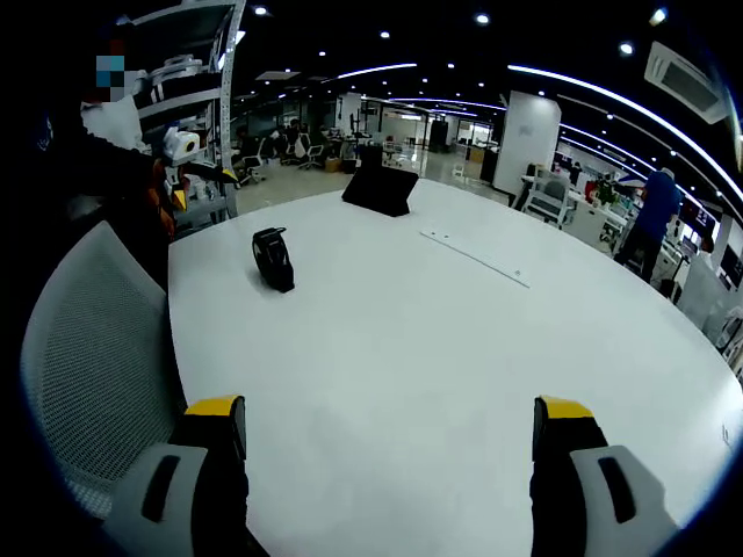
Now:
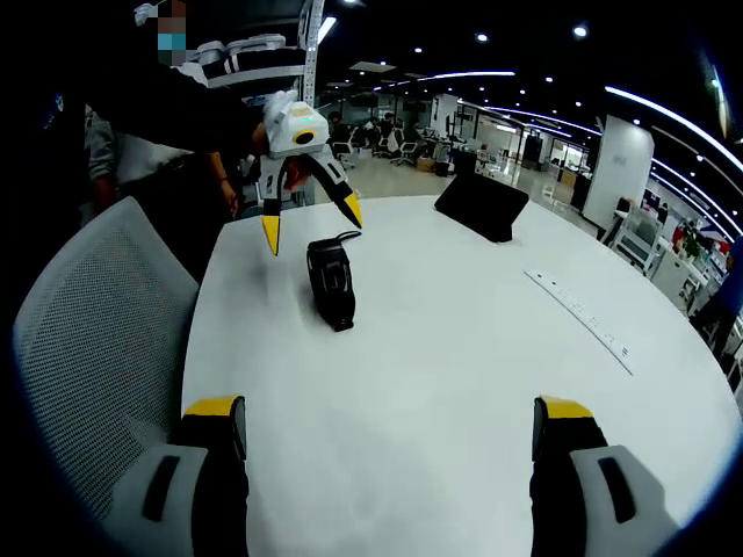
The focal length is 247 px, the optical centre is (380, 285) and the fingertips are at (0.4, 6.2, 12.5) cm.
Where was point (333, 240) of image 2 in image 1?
[270, 229]
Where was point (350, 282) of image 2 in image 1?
[287, 256]
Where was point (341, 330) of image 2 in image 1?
[286, 291]
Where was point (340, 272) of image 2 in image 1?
[280, 247]
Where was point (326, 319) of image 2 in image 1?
[273, 287]
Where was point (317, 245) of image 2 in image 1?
[260, 233]
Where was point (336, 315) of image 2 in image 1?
[280, 282]
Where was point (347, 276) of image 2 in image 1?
[285, 251]
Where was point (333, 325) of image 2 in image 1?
[279, 289]
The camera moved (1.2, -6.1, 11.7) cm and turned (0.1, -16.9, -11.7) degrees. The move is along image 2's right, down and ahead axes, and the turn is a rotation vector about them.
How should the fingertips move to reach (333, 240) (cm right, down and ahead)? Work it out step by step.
Same point in image 1: (270, 229)
Lens distortion: too large to triangulate
Depth: about 29.5 cm
Right of the camera: about -5.8 cm
Down from the camera: about -5.4 cm
Offset = (right, down, depth) - fingertips = (-5.8, -5.4, 29.5) - (0.4, 6.2, 12.5) = (-6.2, -11.6, 17.0) cm
Between the fingers? no
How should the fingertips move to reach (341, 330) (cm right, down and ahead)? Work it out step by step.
Same point in image 1: (286, 291)
Lens distortion: small
Corrected for the turn = (286, 291) rotated by (-0.1, 16.9, 11.7) degrees = (363, 280)
Parallax in y = 280 - 330 = -50 px
Pixels from centre = 280 - 285 = -5 px
Depth = (focal length * move down - pixels from centre * move ahead) / parallax = (247 * (-6.1) - (-5) * 11.7) / (-50) = (-1506.7 - (-58.5)) / (-50) = -1448.2 / (-50) = 29.0 cm
Right of the camera: about -4.7 cm
Down from the camera: about 5.4 cm
Offset = (right, down, depth) - fingertips = (-4.7, 5.4, 29.0) - (0.4, 6.2, 12.5) = (-5.1, -0.8, 16.5) cm
Between the fingers? no
